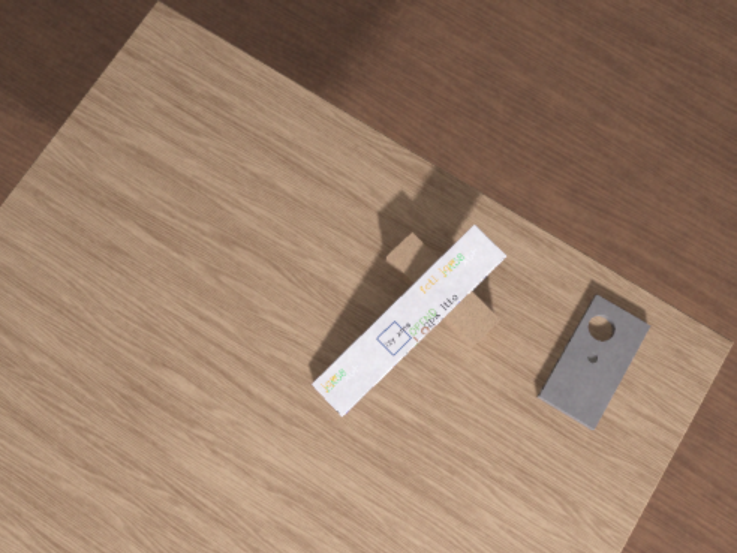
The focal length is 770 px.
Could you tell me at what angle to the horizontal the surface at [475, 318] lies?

0°

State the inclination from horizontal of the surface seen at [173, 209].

0°

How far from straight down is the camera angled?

13°

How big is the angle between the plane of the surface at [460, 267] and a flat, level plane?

11°

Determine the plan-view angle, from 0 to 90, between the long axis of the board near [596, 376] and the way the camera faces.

27°

